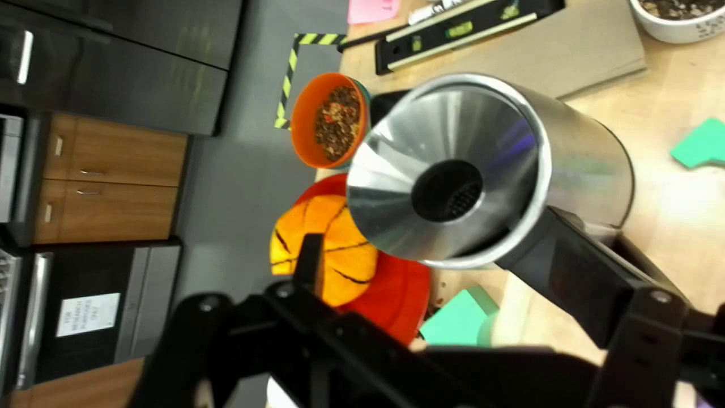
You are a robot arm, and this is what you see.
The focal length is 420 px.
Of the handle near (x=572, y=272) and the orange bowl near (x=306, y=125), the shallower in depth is the handle.
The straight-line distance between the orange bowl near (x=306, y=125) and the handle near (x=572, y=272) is 0.5 meters.
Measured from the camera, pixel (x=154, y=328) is 2.5 meters away.
